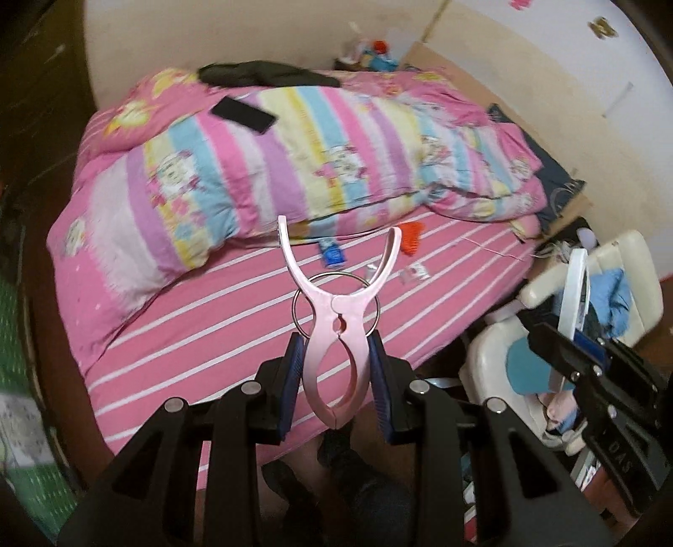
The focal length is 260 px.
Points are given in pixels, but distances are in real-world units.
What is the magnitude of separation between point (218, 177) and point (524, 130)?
4.916 feet

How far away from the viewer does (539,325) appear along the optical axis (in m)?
0.11

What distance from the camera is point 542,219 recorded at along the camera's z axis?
3.099ft

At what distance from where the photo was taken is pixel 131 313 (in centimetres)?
41.1

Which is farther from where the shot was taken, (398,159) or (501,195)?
(501,195)

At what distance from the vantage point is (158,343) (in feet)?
1.45

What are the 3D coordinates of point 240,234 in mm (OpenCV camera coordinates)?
(-206, -84, 538)

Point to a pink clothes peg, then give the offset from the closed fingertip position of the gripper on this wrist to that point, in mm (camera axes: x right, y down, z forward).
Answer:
[336, 332], offset (1, -9, -20)

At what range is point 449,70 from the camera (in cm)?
117.3

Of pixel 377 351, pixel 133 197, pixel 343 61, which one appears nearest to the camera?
pixel 377 351

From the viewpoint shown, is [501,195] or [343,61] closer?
[501,195]

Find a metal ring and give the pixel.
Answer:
(294, 303)

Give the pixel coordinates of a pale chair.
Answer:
[643,277]

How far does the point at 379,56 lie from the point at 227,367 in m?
2.17

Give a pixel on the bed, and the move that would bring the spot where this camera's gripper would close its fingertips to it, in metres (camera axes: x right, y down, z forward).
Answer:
[219,332], offset (-0.244, 0.091, 0.369)

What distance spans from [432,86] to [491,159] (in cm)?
55.8

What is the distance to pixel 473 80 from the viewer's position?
3.582ft

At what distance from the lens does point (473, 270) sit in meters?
0.78

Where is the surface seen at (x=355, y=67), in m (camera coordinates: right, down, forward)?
(0.152, -1.500, 1.461)

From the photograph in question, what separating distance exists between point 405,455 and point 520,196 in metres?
1.24

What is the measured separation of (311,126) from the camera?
0.56 m
